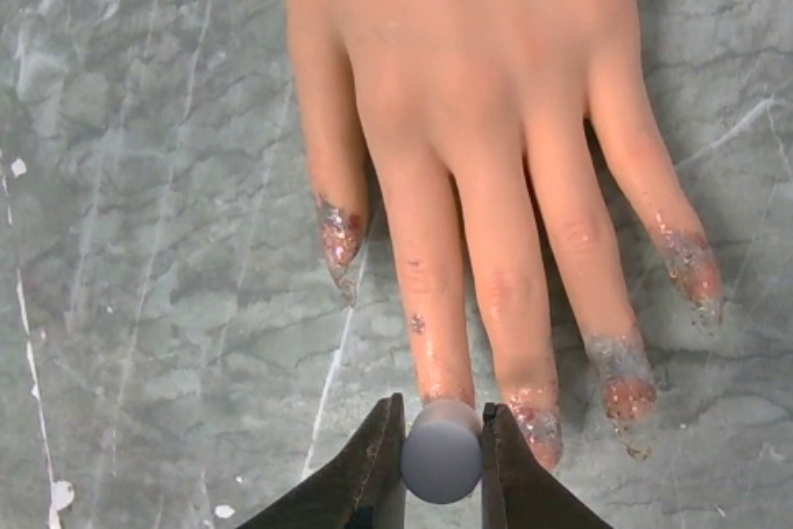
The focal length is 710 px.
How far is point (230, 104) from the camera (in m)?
0.217
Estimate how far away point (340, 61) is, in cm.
17.9
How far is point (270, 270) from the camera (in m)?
0.225
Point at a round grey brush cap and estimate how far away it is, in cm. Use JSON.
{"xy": [442, 459], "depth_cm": 12.8}
